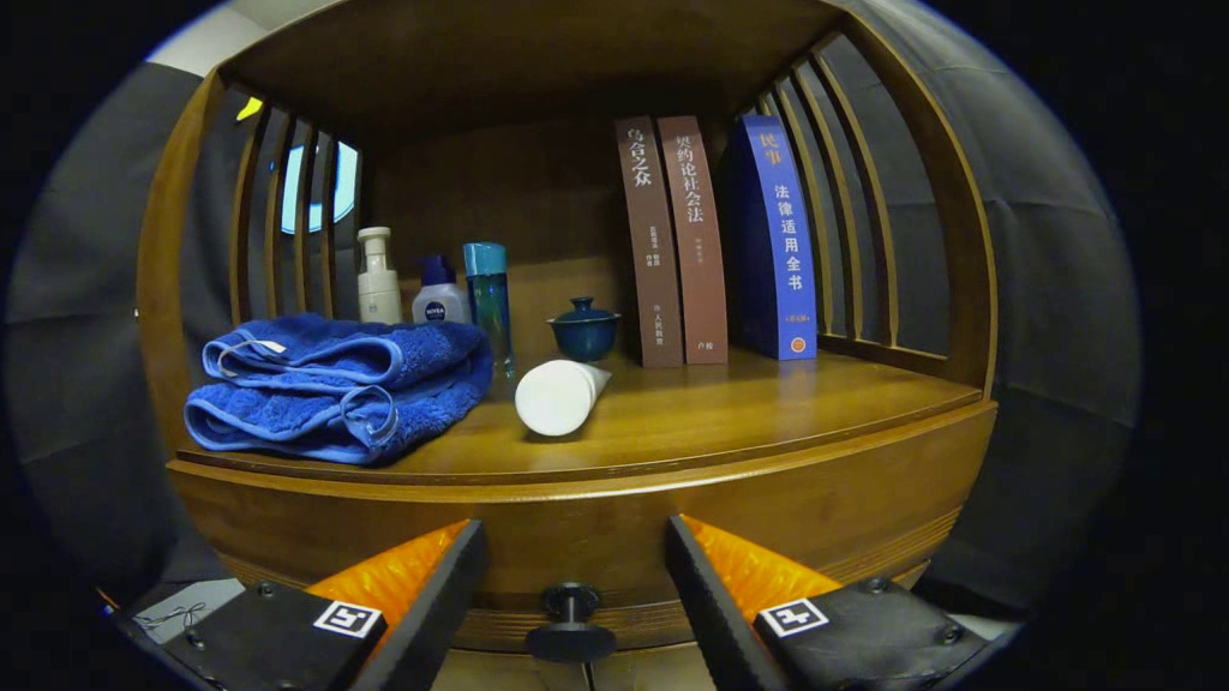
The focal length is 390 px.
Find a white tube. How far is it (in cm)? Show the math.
Position in the image: (559, 396)
Edges: (521, 379), (589, 413)
Span in pixels = √((589 - 521)² + (413 - 379)²) = 76 px
Actual span ≈ 3.7 cm
Depth = focal length · actual span / span in pixels = 390 · 3.7 / 76 = 19.0 cm
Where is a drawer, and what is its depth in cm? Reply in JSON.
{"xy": [593, 520], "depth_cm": 13.1}
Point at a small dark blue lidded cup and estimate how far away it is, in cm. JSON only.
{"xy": [583, 329], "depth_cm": 36.8}
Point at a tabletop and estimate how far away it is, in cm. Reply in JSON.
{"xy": [762, 407], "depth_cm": 19.9}
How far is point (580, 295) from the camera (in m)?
0.480
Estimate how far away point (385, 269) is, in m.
0.357
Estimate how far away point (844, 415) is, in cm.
16.5
